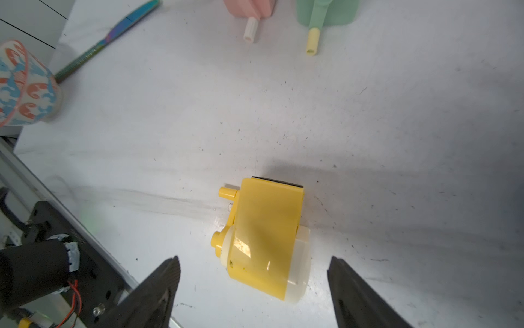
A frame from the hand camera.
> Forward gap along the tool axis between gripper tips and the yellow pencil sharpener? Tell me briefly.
1.5 inches.
